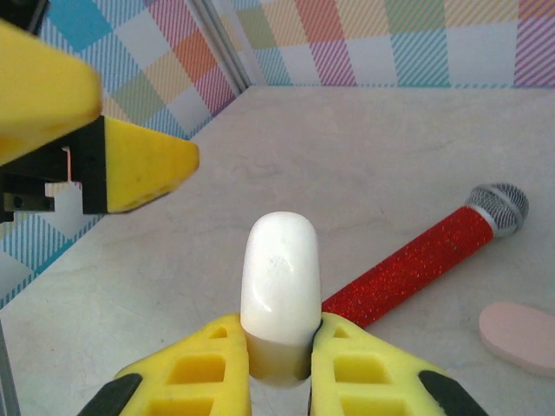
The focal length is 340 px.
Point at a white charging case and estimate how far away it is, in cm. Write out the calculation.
Pixel: (279, 269)
Edge pixels: (280, 211), (280, 384)
Apparent size = 384 − 211 = 173 px
Real size ≈ 4.3 cm
Distance = focal length × real size / apparent size = 340 × 4.3 / 173 = 8.5 cm
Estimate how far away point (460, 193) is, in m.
0.374
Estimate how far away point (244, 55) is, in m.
0.816
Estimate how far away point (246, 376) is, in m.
0.062
